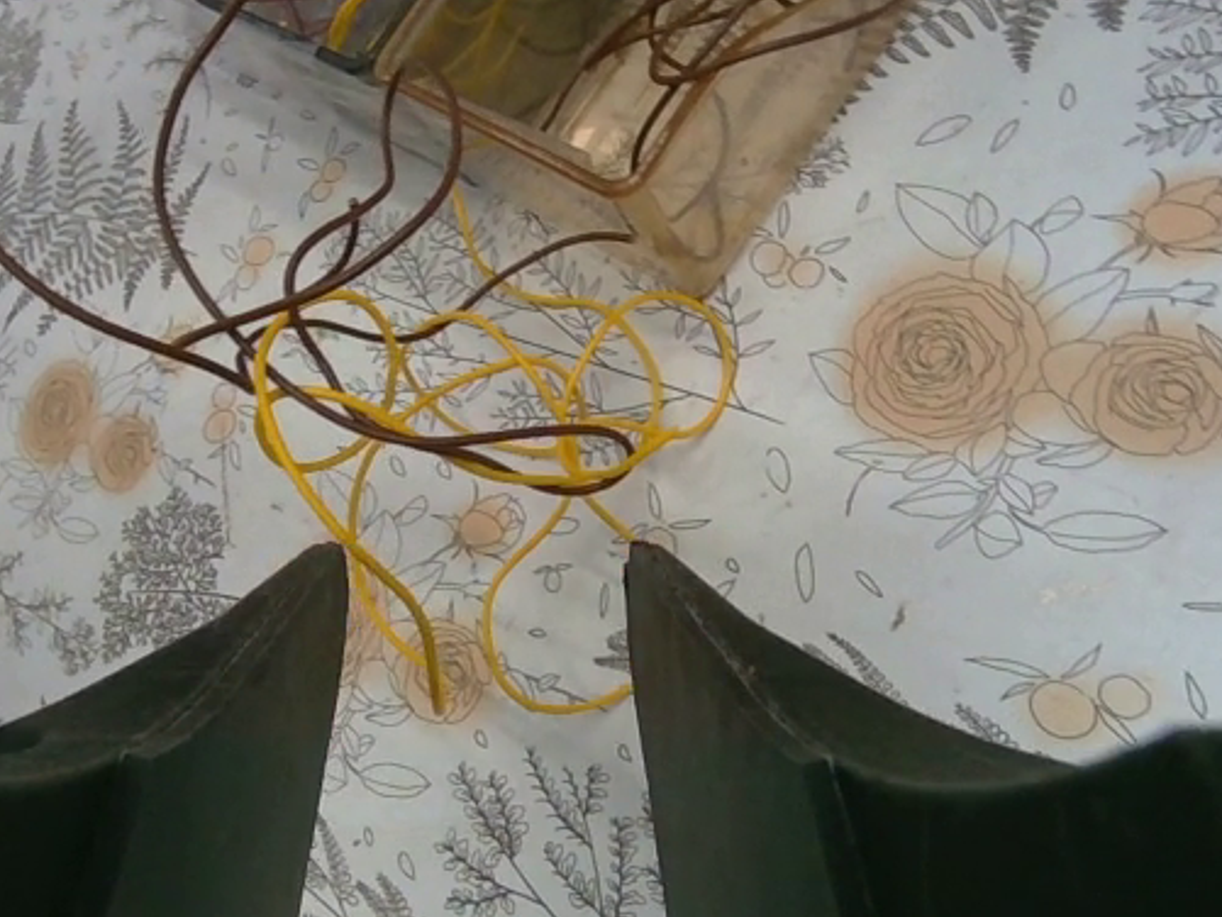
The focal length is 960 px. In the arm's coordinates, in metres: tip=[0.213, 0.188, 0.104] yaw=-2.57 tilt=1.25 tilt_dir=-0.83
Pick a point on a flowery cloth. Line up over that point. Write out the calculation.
Flowery cloth: pixel (984, 479)
Spot straight below the gripper: (662, 638)
Error right in the image ≈ 0.072 m
Error up in the image ≈ 0.029 m
Image right, in the arm's axes = (cos(yaw), sin(yaw)) = (cos(-2.57), sin(-2.57)) = (-0.841, -0.541)
Image up, in the arm's axes = (-sin(yaw), cos(yaw)) = (0.541, -0.841)
Move = error right × image right + error up × image up = 0.072 × (-0.841, -0.541) + 0.029 × (0.541, -0.841) = (-0.045, -0.063) m
New position = tip + move = (0.213, 0.188) + (-0.045, -0.063) = (0.168, 0.125) m
Distance to move = √((-0.045)² + (-0.063)²) = 0.077 m
Already lined up (within 0.02 m)? 0.077 ≥ 0.02, so no
